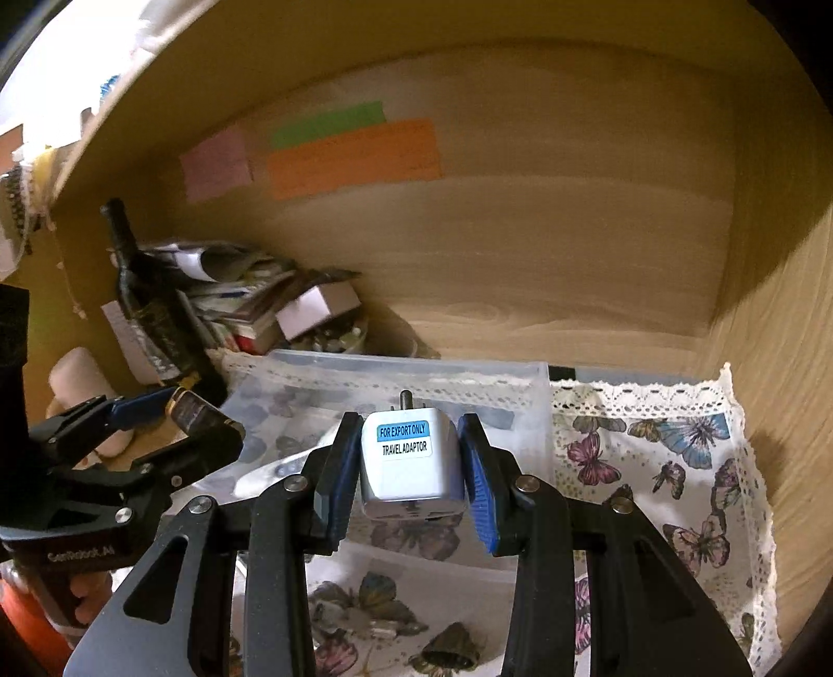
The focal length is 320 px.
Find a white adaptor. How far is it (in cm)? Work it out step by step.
Position in the image: (412, 468)
Opposite edges: (361, 460), (459, 450)
Span in pixels = sqrt((459 - 361)**2 + (460 - 450)**2) = 99 px
True span ~ 2.9 cm
Distance = focal length * true span / span in pixels = 320 * 2.9 / 99 = 9.4 cm
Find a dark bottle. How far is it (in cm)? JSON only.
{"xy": [149, 299], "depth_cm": 26.0}
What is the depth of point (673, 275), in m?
0.245
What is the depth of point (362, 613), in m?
0.159
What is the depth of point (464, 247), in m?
0.316
